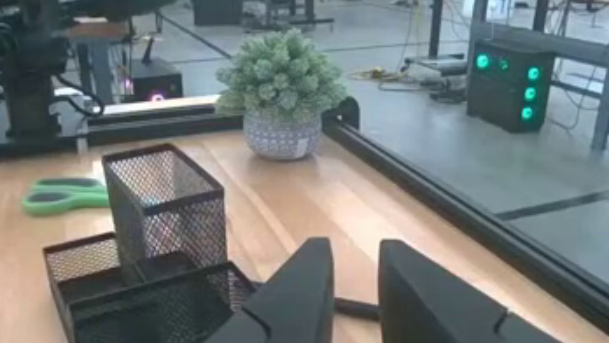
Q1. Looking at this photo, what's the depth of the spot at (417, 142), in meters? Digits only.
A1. 3.588

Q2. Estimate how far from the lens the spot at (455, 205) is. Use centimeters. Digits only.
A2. 54.7

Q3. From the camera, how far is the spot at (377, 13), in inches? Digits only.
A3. 203.3

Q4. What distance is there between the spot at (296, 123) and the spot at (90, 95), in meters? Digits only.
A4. 0.357

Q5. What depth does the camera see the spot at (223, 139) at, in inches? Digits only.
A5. 30.8

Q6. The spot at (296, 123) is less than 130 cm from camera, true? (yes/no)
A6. yes

